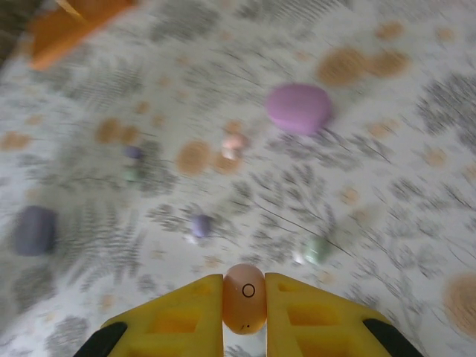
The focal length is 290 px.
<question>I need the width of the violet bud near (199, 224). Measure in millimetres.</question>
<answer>About 17 millimeters</answer>
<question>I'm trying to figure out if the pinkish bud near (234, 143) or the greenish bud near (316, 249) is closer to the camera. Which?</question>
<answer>The greenish bud</answer>
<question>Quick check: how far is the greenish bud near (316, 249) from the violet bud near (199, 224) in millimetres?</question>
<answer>About 106 millimeters</answer>
